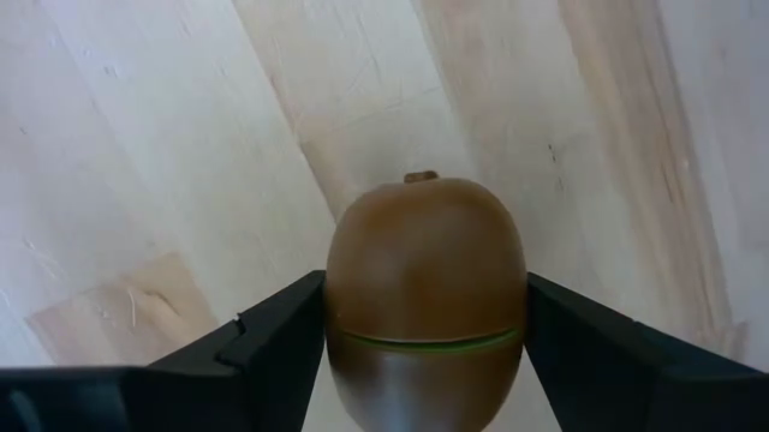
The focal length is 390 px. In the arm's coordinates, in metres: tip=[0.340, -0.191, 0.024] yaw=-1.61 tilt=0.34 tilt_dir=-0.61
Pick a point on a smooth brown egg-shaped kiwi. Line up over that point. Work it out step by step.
Smooth brown egg-shaped kiwi: at (428, 294)
Where the gripper would land: (424, 290)
Error right in the picture ≈ -0.004 m
Error up in the picture ≈ 0.003 m
Picture right, in the arm's axes = (cos(yaw), sin(yaw)) = (cos(-1.61), sin(-1.61)) = (-0.039, -0.999)
Picture up, in the arm's axes = (-sin(yaw), cos(yaw)) = (0.999, -0.039)
Move = error right * picture right + error up * picture up = -0.004 * (-0.039, -0.999) + 0.003 * (0.999, -0.039) = (0.003, 0.004) m
Goal = tip + move = (0.340, -0.191) + (0.003, 0.004) = (0.343, -0.187) m
Length of the move = sqrt(0.003^2 + 0.004^2) = 0.005 m
Lined up before moving (within 0.02 m)? 0.005 < 0.02, so yes
